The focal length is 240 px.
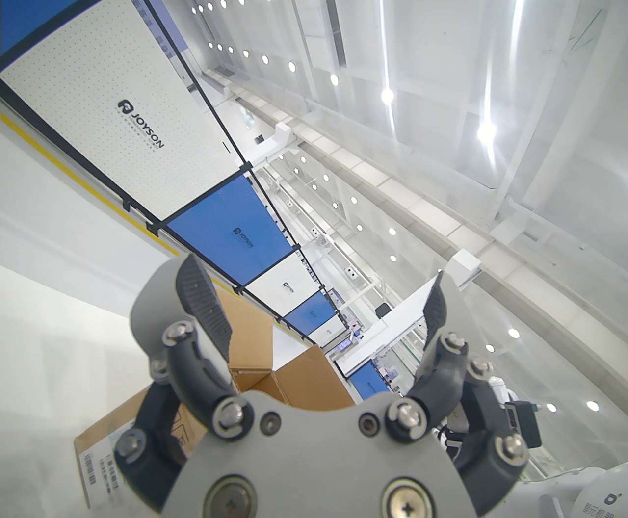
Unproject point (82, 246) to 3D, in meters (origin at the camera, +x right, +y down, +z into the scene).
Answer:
(-1.429, -0.071, 1.325)

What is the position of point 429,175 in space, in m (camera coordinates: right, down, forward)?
(3.922, -3.022, 8.458)

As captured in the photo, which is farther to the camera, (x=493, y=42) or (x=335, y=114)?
(x=335, y=114)

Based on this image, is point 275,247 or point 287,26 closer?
point 275,247

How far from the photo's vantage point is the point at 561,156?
197.73 inches

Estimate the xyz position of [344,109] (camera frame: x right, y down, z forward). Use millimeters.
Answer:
(954, -6231, 9601)

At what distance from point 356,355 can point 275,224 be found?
5.708 m

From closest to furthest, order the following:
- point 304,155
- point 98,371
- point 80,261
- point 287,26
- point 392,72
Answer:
point 98,371, point 80,261, point 392,72, point 287,26, point 304,155

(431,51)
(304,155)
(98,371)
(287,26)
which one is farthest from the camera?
(304,155)

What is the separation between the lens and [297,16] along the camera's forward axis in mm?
7922

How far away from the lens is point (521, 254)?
695.8 cm

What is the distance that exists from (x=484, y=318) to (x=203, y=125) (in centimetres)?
989.2

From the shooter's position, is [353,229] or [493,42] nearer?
[493,42]

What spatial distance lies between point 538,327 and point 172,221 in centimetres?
938.2

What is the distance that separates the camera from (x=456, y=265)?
7249mm

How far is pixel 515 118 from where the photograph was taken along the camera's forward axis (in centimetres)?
532.9

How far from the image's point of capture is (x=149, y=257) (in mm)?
1909

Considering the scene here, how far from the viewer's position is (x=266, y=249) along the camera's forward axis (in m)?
3.188

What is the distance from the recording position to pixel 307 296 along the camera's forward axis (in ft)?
14.563

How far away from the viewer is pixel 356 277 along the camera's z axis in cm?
1019.0

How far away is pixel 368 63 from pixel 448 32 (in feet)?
9.610

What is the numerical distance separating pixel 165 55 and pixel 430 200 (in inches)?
350.65

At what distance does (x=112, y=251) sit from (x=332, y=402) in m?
1.834
